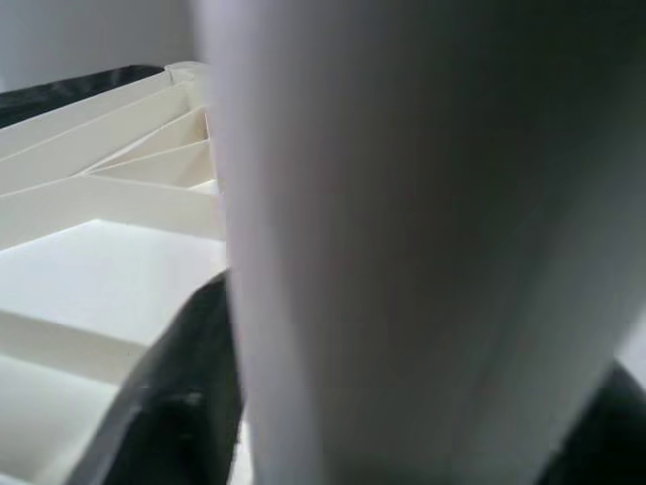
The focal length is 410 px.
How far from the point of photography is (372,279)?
5.4 cm

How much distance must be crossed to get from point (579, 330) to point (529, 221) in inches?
0.85

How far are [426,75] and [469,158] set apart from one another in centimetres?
1.1

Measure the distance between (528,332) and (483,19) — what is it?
0.041 metres

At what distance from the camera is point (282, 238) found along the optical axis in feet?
0.183

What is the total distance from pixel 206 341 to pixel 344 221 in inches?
1.23

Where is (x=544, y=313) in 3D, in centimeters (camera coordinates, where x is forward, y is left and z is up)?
(5.7, -3.1, -1.1)

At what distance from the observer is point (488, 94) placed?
0.145ft

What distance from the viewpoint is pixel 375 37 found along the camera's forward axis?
1.77 inches

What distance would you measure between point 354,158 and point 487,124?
0.015m

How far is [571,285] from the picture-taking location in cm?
5.6

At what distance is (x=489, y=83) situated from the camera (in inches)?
1.72

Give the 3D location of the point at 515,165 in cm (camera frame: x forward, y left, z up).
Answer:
(4.7, -2.2, 0.8)

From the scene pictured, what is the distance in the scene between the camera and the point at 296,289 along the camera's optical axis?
0.058 metres

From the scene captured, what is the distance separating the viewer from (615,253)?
5.4 cm

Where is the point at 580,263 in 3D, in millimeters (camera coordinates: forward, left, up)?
(54, -34, -4)

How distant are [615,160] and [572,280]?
0.017 meters

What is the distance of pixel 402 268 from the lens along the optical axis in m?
0.053
